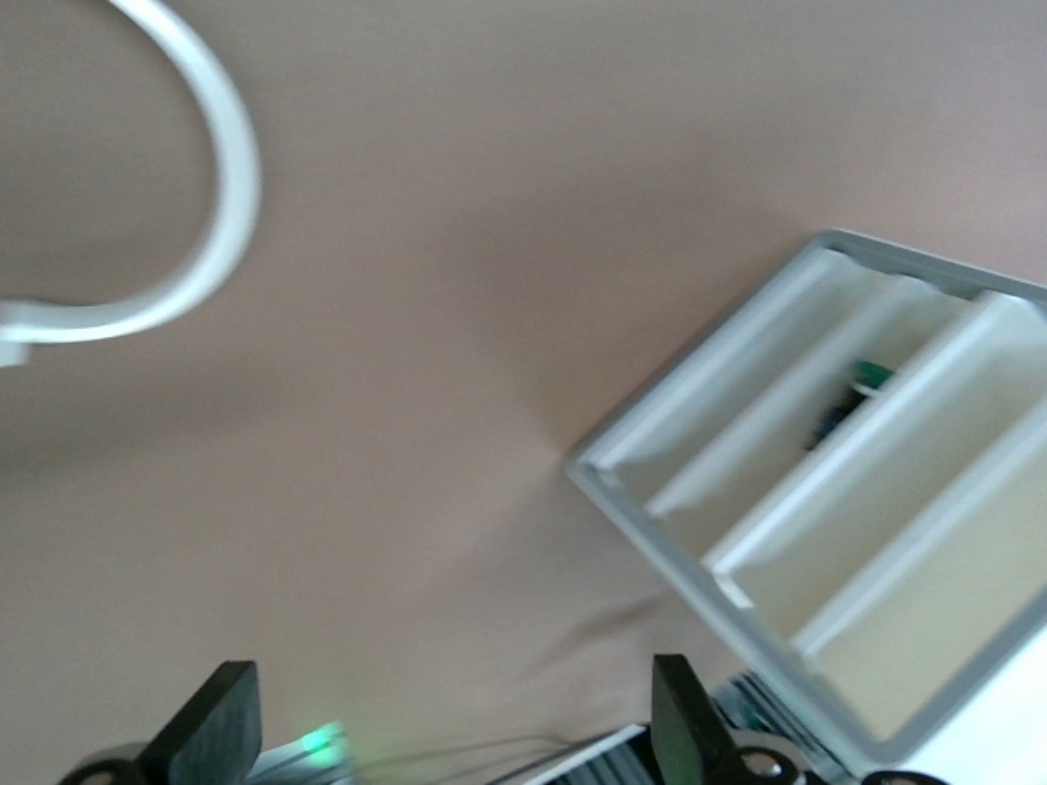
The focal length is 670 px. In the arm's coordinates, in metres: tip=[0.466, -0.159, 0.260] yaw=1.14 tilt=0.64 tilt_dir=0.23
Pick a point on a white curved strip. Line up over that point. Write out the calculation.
White curved strip: at (221, 190)
Where the gripper would land: (276, 298)
Gap right in the image: about -0.015 m
Gap up in the image: about 0.060 m
Image right, in the arm's axes = (cos(yaw), sin(yaw)) = (cos(1.14), sin(1.14)) = (0.418, 0.909)
Image up, in the arm's axes = (-sin(yaw), cos(yaw)) = (-0.909, 0.418)
Move = gap right * image right + gap up * image up = -0.015 * (0.418, 0.909) + 0.060 * (-0.909, 0.418) = (-0.061, 0.011) m
Target = tip + move = (0.466, -0.159) + (-0.061, 0.011) = (0.405, -0.148) m
Length of the move = sqrt((-0.061)^2 + 0.011^2) = 0.062 m
Already lined up (within 0.02 m)? 0.062 >= 0.02, so no
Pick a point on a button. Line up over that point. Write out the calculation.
Button: at (872, 374)
Where the gripper would land: (276, 298)
Gap right in the image: about 0.380 m
Gap up in the image: about -0.095 m
Image right, in the arm's axes = (cos(yaw), sin(yaw)) = (cos(1.14), sin(1.14)) = (0.418, 0.909)
Image up, in the arm's axes = (-sin(yaw), cos(yaw)) = (-0.909, 0.418)
Move = gap right * image right + gap up * image up = 0.380 * (0.418, 0.909) + (-0.095) * (-0.909, 0.418) = (0.245, 0.306) m
Target = tip + move = (0.466, -0.159) + (0.245, 0.306) = (0.711, 0.147) m
Length of the move = sqrt(0.245^2 + 0.306^2) = 0.392 m
Already lined up (within 0.02 m)? 0.392 >= 0.02, so no
